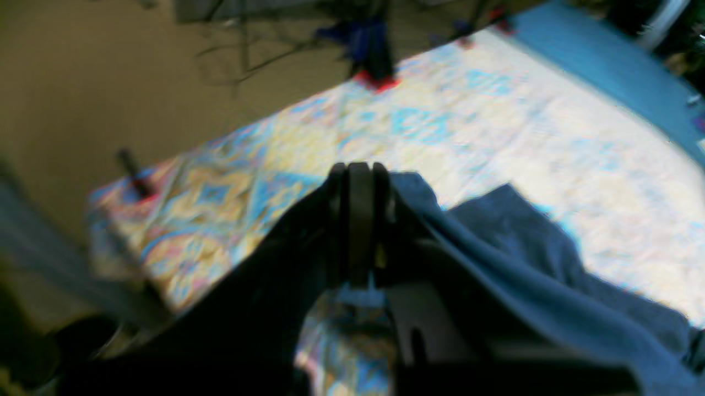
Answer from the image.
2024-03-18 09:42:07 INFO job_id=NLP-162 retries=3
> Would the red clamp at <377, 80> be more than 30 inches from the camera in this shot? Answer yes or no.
No.
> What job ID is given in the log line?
The job ID is NLP-162.
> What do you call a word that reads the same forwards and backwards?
It is called a palindrome.
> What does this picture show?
It shows a black gripper over a table with a colourful patterned cover and a rumpled dark blue cloth on top.
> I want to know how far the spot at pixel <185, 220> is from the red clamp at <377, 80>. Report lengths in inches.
15.0
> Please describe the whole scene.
A table covered with a patterned cloth in yellow, blue and white runs across the view, with a crumpled dark blue cloth lying on it. A black gripper reaches in from the bottom of the frame. Beyond the table there is a brownish floor with some dark, blurry items on it, and red and black objects sit along the table's edge.
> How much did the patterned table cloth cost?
The photo can't show that.
